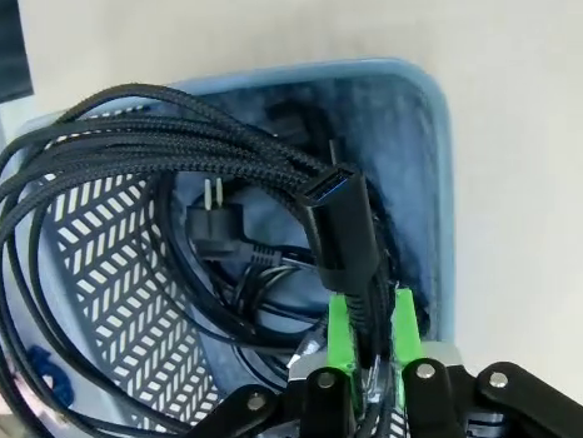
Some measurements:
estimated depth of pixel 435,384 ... 9.9 cm
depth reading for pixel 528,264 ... 29.6 cm
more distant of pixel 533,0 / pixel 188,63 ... pixel 188,63
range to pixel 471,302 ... 31.9 cm
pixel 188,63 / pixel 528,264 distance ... 28.3 cm
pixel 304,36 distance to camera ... 27.8 cm
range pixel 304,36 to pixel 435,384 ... 24.0 cm
